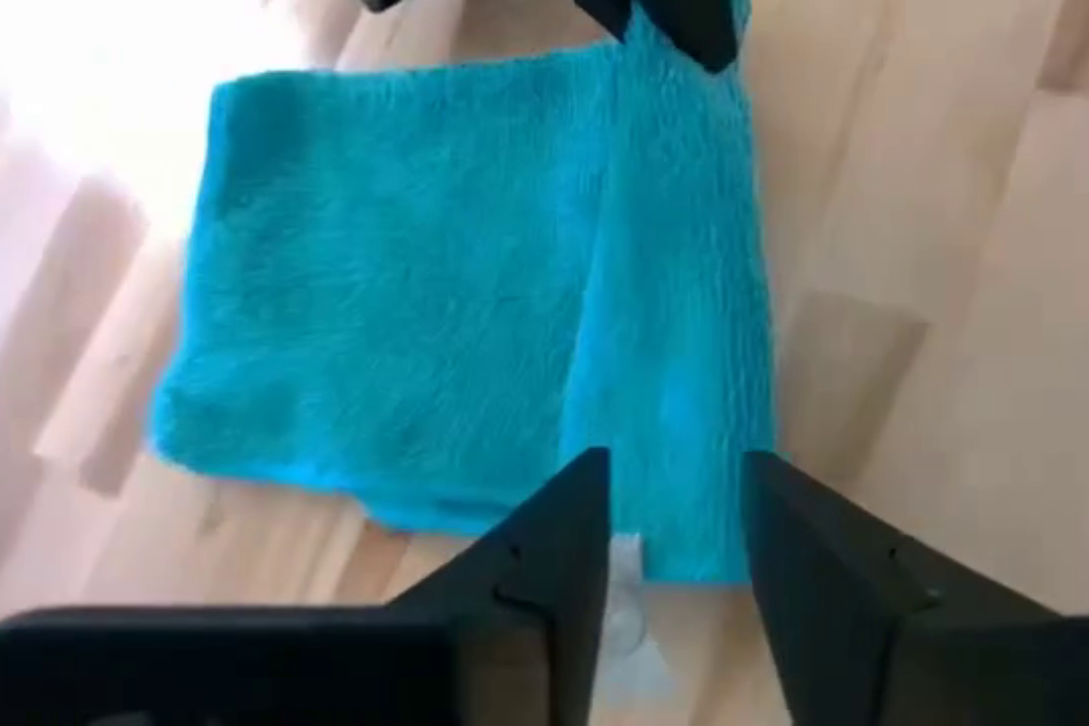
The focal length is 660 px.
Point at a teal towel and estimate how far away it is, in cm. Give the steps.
Location: (476, 283)
Opposite edges: (442, 531), (533, 59)
Span in pixels = √((533 - 442)² + (531 - 59)²) = 481 px
True span ≈ 13.3 cm
Depth = focal length × true span / span in pixels = 660 × 13.3 / 481 = 18.2 cm
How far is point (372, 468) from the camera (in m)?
0.173
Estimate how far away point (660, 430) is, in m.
0.151
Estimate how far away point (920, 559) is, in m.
0.069
